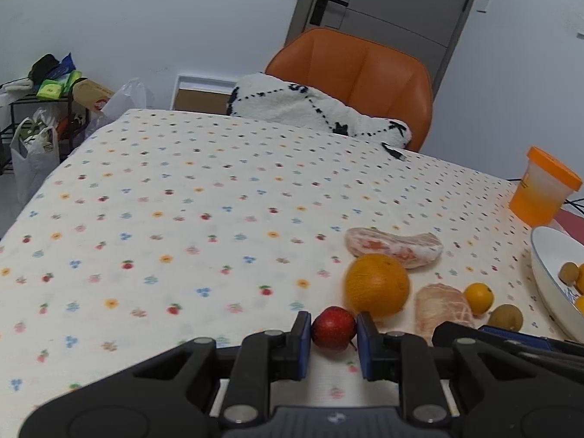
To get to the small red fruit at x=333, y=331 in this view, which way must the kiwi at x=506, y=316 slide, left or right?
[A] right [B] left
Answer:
B
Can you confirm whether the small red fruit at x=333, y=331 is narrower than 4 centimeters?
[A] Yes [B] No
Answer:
A
